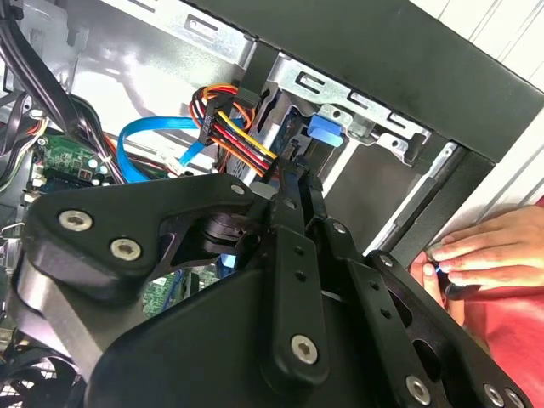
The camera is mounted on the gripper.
Operator: which one is more distant the surface at (447, 193) or the surface at (103, 380)
Robot: The surface at (447, 193).
Operator: What is the Euclidean distance between the surface at (269, 205) and the surface at (447, 193)?
Robot: 0.105 m.
Operator: How much farther from the camera is the surface at (485, 335) than the surface at (326, 276)?
Robot: 0.520 m.
Operator: Find which of the surface at (272, 320) and the surface at (99, 88) lies farther from the camera.
Robot: The surface at (99, 88).
Operator: Measure the surface at (272, 320) to the surface at (99, 88), straight line.
Robot: 0.290 m.
Operator: From where this photo was taken, how far away is the surface at (269, 205)?
Robot: 0.118 m.
